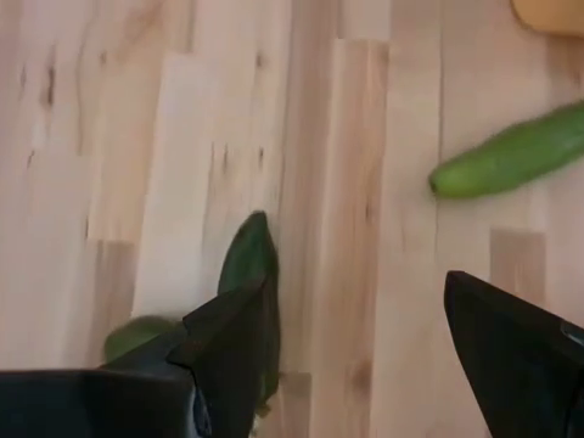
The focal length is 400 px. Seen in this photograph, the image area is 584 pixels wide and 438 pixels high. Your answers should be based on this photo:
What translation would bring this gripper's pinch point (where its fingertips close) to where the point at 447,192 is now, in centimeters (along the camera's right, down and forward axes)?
(9.3, -3.9, 16.7)

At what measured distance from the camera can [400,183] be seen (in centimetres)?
30.1

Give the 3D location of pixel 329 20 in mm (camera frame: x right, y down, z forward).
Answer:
(30, -161, 318)

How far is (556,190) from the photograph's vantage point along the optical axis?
30.0 cm

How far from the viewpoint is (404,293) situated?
0.290m

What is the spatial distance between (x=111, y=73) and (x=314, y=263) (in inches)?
8.32

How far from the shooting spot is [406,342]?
11.23 inches

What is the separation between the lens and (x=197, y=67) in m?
0.312

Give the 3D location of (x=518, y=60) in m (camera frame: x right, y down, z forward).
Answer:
(0.189, -0.133, 0.314)

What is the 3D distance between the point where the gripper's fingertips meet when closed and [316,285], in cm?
18.5

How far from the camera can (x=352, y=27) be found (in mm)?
317

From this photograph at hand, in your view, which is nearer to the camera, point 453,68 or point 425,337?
point 425,337

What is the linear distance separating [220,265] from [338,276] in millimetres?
87

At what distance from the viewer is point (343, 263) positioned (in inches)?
11.52

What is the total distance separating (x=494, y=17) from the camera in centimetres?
31.9

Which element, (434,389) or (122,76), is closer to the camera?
(434,389)

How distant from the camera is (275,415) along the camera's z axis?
27.9 cm

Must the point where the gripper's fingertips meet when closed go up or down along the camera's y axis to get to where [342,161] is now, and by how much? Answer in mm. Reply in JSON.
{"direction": "up", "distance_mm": 65}

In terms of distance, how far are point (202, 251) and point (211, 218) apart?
0.98 inches

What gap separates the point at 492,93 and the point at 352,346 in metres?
0.231

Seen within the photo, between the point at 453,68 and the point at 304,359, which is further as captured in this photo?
the point at 453,68

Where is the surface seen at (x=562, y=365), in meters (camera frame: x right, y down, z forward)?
(0.043, 0.023, 0.059)

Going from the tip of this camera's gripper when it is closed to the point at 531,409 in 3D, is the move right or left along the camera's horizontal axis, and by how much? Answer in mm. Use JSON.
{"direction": "right", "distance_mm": 25}

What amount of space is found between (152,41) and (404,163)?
217mm
